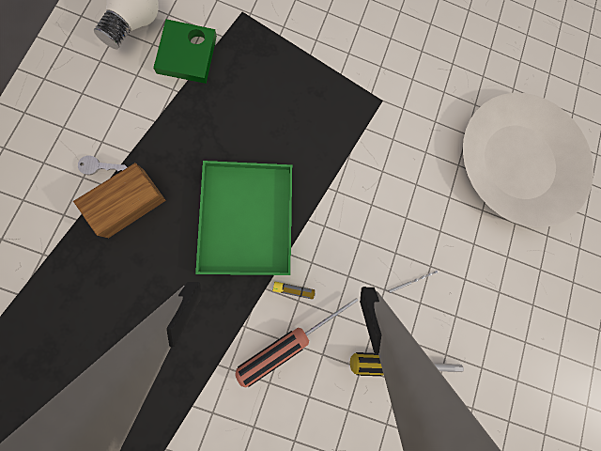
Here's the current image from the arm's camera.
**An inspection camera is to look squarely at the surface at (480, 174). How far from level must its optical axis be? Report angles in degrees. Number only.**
69

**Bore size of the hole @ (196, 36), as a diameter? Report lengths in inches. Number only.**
0.7

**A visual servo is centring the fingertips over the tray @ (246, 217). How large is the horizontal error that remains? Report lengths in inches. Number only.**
2.9

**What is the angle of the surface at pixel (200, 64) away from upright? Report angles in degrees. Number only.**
90

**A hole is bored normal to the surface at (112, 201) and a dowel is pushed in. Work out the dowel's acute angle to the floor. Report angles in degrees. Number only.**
90

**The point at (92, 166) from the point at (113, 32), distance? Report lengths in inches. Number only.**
5.6

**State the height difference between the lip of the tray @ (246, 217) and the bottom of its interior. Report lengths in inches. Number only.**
0.4

